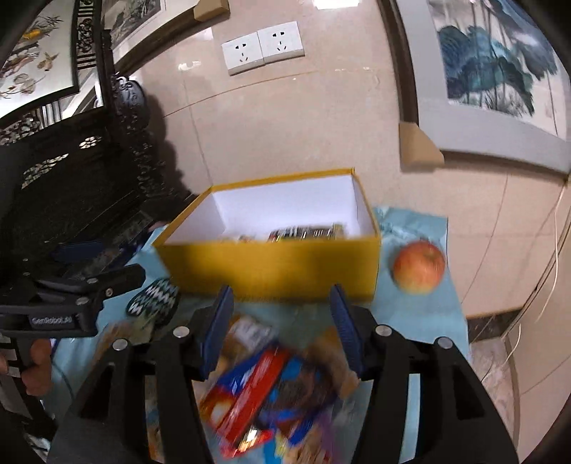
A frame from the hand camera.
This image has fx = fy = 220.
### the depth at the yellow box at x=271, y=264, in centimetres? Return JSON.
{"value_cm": 27.0}

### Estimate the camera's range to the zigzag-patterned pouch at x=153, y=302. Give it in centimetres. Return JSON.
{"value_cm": 36.0}

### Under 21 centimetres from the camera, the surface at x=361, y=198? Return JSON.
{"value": false}

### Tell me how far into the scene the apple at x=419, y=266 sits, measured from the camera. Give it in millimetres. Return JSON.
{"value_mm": 244}

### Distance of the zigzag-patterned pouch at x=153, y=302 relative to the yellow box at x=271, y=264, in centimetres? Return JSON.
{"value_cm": 27.0}

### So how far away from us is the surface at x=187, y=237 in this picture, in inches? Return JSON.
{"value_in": 15.5}

